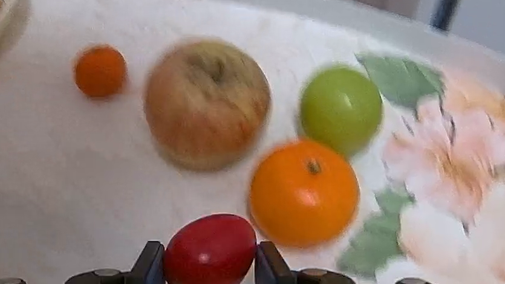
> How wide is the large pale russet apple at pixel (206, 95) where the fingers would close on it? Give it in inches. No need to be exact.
roughly 3 inches
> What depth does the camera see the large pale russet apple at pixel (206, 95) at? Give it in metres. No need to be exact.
roughly 0.22 metres
